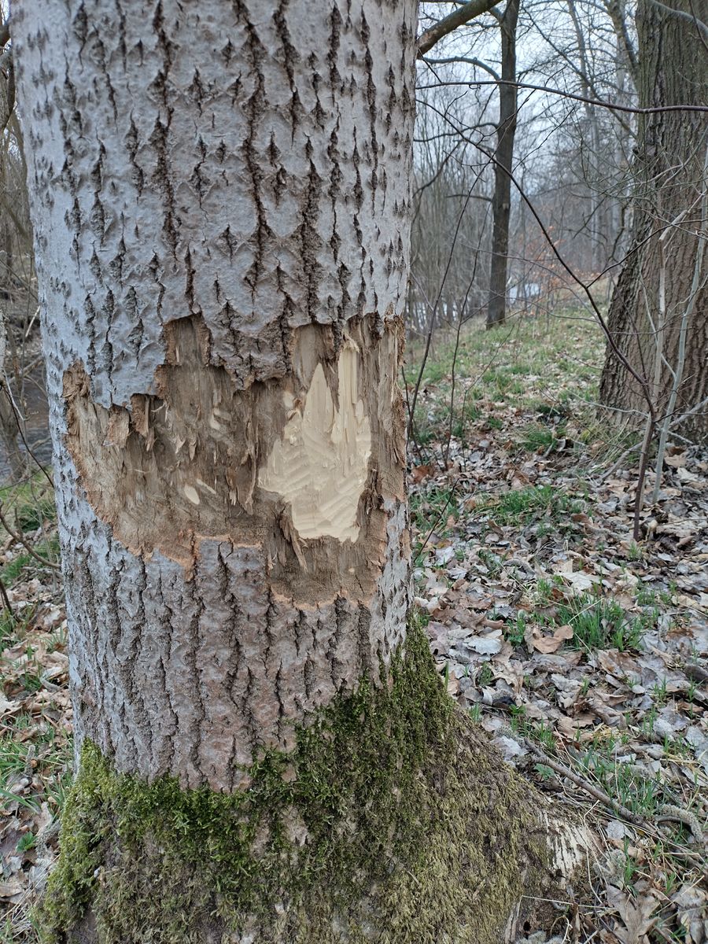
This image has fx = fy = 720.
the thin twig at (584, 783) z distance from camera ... 93.4 cm
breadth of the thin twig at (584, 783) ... 1.2 cm
